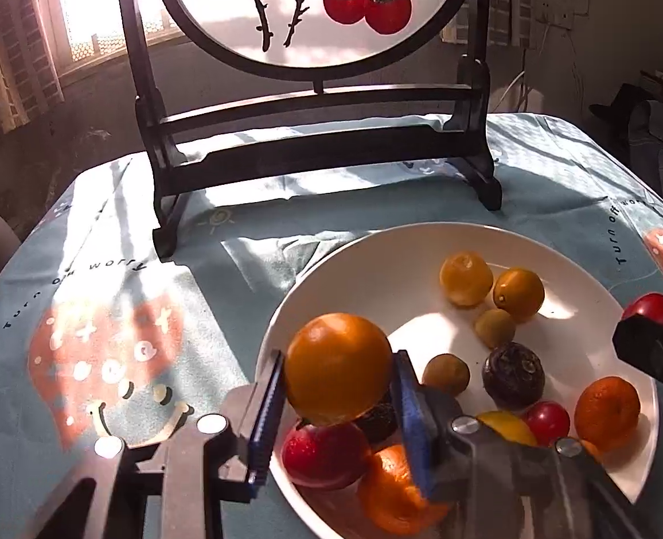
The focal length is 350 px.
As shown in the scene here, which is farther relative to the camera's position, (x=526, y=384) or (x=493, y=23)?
(x=493, y=23)

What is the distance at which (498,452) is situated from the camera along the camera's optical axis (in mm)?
65

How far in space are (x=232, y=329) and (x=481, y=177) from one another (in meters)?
0.292

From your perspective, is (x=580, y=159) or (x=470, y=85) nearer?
(x=470, y=85)

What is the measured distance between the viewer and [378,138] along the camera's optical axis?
356 millimetres

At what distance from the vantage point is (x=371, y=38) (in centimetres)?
27.4

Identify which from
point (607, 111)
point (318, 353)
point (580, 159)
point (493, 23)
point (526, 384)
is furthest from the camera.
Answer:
point (607, 111)

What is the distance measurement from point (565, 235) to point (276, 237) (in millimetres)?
281

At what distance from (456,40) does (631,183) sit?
0.501 meters

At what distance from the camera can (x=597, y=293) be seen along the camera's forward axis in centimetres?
21.3

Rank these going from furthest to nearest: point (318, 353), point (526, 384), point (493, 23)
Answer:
1. point (493, 23)
2. point (526, 384)
3. point (318, 353)

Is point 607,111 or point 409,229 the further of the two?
point 607,111

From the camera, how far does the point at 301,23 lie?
0.268 meters

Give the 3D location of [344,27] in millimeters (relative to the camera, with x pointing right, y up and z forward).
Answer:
(11, 221, 269)

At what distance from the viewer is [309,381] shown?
0.102 metres

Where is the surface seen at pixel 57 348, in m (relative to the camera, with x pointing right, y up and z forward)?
(-0.229, -0.066, 0.223)

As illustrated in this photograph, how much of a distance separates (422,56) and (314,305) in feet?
2.901

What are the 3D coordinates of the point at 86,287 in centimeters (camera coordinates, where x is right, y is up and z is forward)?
(-23.5, -1.7, 27.8)

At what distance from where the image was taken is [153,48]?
0.711 m

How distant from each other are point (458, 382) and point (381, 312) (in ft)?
0.265

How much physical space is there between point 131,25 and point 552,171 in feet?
1.655

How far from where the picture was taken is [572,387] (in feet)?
0.610

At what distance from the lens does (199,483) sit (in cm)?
5.7
